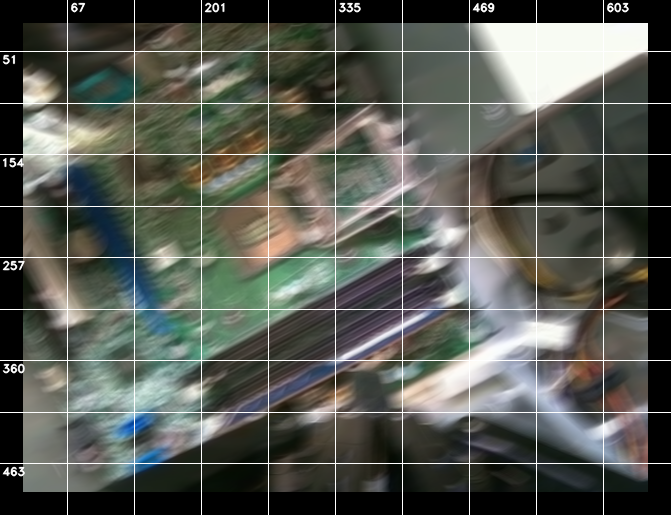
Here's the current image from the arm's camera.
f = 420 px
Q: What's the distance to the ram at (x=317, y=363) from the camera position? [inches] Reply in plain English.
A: Close to 9.2 inches.
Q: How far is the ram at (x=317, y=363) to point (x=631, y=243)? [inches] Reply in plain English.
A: My estimate is 7.6 inches.
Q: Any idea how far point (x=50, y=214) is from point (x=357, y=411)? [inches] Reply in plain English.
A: It's about 8.6 inches.
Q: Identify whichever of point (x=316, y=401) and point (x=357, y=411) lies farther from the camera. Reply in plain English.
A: That's point (x=316, y=401).
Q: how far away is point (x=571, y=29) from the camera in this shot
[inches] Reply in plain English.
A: It's 3.5 inches away.
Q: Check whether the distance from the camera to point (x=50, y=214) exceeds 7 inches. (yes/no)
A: yes
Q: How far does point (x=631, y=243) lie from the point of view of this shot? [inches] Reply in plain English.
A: Point (x=631, y=243) sits about 9.3 inches away.
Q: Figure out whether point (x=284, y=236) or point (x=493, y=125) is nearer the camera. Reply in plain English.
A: point (x=493, y=125)
